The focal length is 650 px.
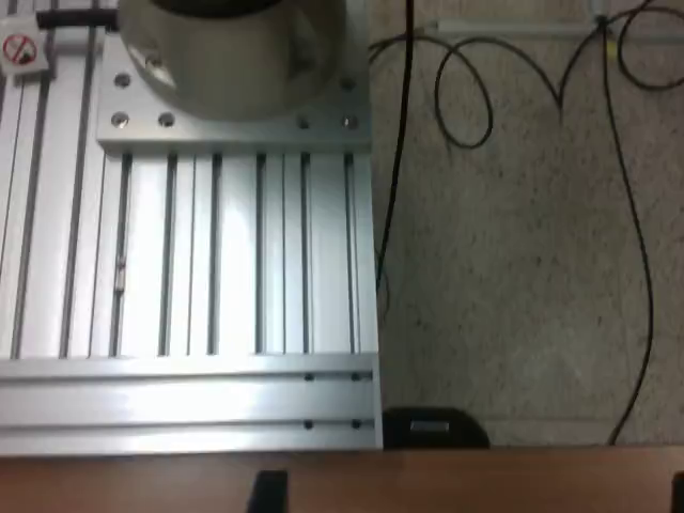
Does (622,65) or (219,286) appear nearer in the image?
(219,286)

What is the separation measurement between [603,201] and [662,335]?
0.280 metres

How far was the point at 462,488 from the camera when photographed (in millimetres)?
447

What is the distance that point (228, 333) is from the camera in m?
0.420

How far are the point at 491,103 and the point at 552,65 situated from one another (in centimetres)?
16.2

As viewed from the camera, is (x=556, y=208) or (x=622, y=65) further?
(x=622, y=65)

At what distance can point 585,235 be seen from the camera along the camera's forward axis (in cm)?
129.3

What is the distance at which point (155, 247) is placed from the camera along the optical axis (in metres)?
0.434

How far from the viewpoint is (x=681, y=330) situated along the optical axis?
49.31 inches

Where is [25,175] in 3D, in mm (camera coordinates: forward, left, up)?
(445, 213, 56)

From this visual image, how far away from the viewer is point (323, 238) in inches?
17.30

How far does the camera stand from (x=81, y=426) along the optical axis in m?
0.403

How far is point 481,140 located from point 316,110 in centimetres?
95.8

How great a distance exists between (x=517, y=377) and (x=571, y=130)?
1.725 ft

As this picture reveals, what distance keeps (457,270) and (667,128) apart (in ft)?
1.800

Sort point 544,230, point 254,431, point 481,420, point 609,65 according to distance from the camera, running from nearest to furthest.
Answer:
point 254,431 → point 481,420 → point 544,230 → point 609,65

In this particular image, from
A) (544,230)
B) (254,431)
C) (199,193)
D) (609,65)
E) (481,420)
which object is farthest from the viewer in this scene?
(609,65)

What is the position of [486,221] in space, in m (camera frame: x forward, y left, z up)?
(1.293, -0.288, 0.073)

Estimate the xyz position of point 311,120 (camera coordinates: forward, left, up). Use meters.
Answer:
(0.445, 0.020, 0.094)

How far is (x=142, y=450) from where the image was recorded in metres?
0.400

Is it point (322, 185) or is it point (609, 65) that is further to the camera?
point (609, 65)

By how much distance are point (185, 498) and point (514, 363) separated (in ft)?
2.920

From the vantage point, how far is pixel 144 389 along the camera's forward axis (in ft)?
1.334
